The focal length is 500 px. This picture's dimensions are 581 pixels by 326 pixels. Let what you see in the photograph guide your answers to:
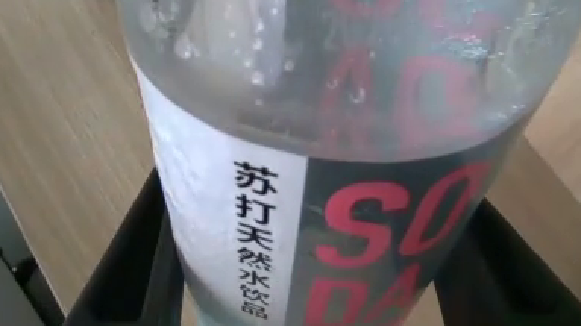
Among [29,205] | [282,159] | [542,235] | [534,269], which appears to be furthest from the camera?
[542,235]

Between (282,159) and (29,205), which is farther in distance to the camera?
(29,205)

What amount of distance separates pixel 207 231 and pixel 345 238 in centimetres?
2.2

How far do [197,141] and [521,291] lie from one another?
0.059m

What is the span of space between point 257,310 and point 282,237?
24mm

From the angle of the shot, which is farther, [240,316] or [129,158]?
[129,158]

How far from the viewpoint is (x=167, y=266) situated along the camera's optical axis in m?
0.088

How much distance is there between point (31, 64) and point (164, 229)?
39.3 centimetres

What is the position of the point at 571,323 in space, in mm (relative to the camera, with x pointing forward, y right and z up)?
(75, 42, -24)

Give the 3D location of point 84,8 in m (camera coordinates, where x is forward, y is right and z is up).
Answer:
(0.465, -0.195, 0.146)

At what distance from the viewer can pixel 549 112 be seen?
0.509 metres

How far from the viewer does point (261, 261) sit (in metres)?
0.075

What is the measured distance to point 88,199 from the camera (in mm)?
379

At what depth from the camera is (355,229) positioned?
0.067 meters

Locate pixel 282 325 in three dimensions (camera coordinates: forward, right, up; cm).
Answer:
(8.8, -0.1, -2.9)

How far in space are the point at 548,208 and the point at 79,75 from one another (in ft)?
1.566

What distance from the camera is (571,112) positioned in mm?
494

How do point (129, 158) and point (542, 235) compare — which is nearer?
point (129, 158)

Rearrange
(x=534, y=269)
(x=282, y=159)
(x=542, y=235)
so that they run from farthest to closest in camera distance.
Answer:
(x=542, y=235)
(x=534, y=269)
(x=282, y=159)

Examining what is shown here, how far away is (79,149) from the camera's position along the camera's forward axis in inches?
15.59

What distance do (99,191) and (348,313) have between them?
340 millimetres

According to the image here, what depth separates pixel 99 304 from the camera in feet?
0.256

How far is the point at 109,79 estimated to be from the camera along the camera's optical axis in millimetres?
436
